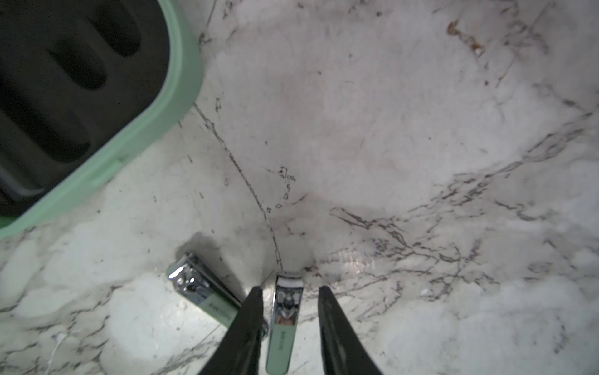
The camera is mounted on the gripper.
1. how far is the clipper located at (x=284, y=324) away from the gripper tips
0.4 in
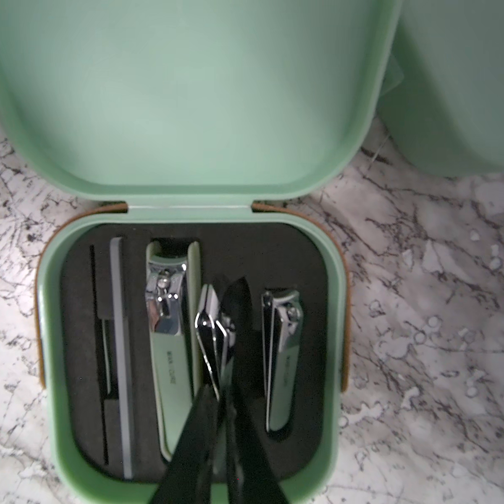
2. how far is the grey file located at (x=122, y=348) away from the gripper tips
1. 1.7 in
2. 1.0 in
1
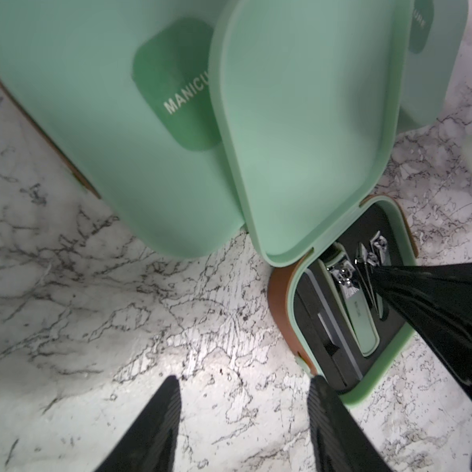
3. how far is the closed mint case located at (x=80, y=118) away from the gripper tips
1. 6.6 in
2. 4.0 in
2
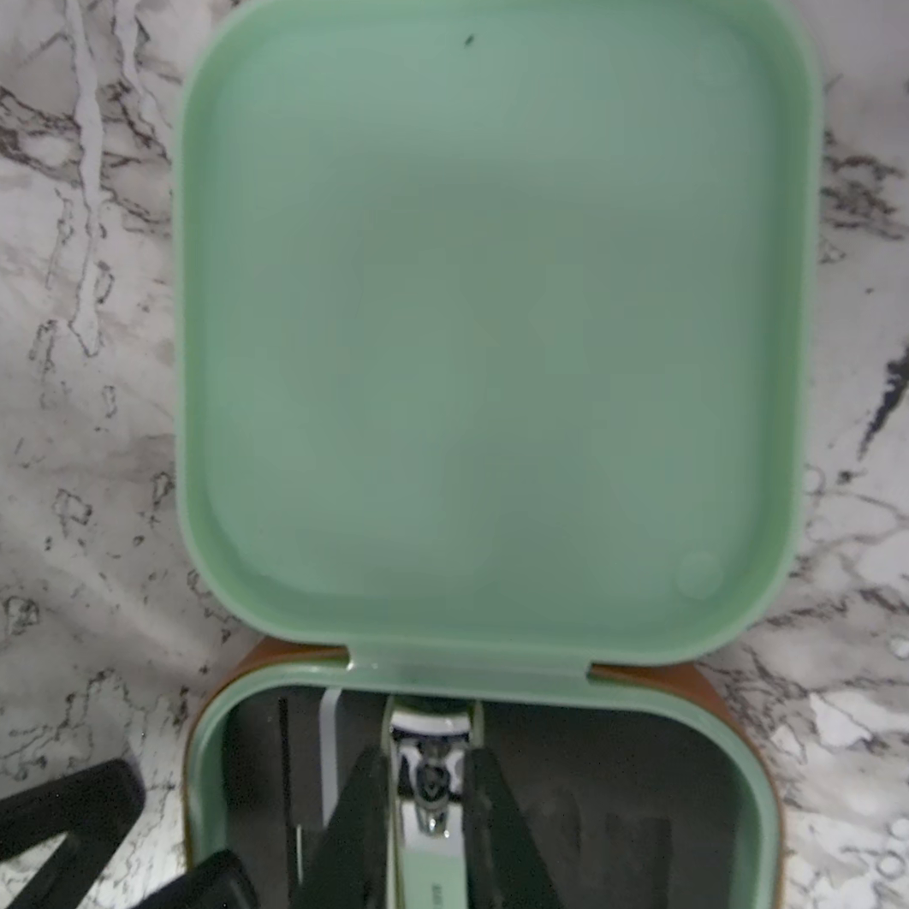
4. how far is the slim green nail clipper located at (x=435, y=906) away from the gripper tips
1.3 in
